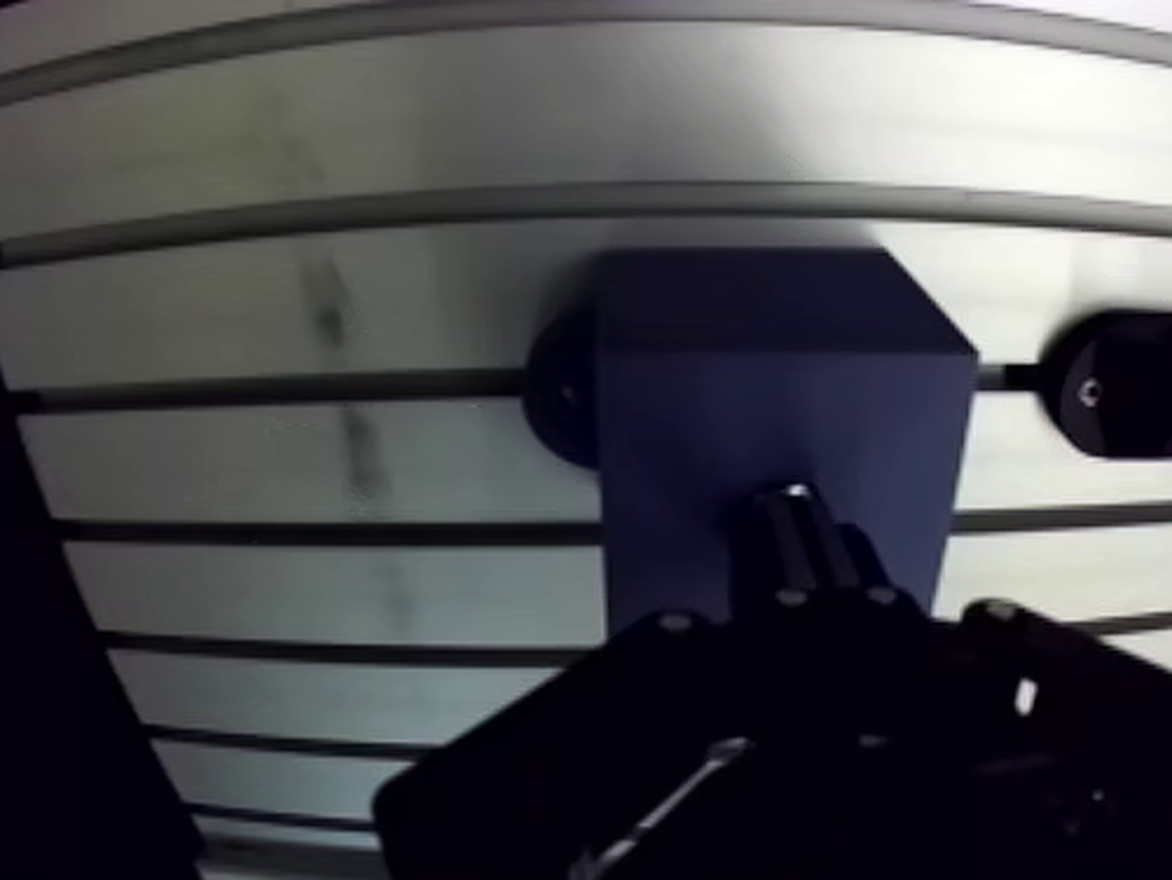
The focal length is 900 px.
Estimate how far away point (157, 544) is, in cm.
27.2
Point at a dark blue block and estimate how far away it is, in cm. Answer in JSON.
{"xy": [787, 361], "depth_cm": 16.6}
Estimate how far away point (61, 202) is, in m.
0.21
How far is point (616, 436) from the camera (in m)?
0.17
